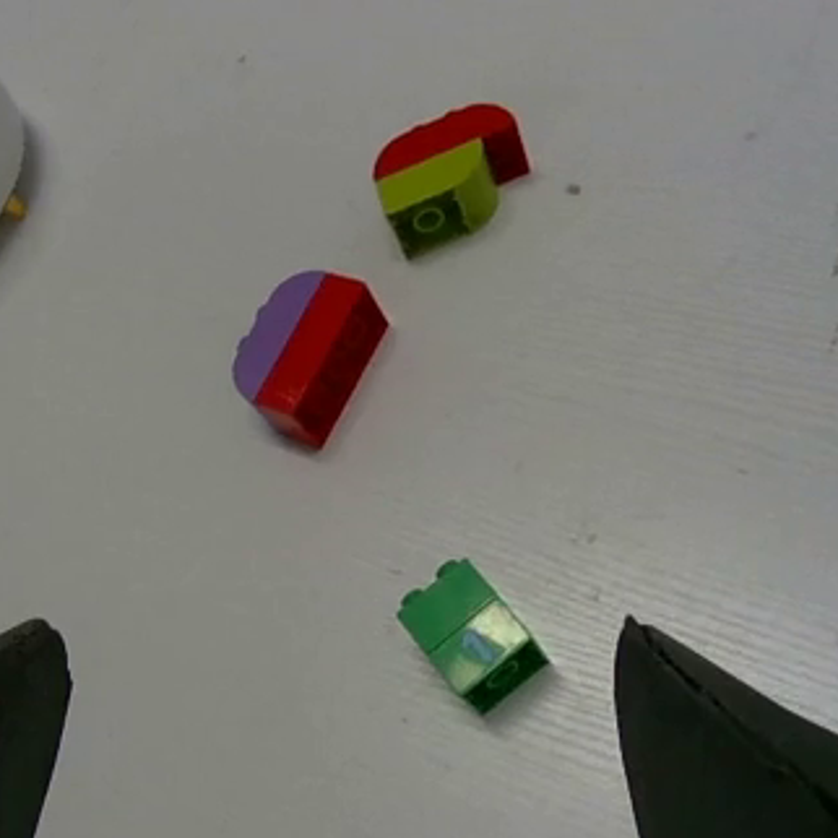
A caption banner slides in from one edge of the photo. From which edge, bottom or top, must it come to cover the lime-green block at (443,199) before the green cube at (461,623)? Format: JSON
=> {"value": "top"}
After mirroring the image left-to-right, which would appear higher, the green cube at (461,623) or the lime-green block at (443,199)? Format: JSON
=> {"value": "the lime-green block"}
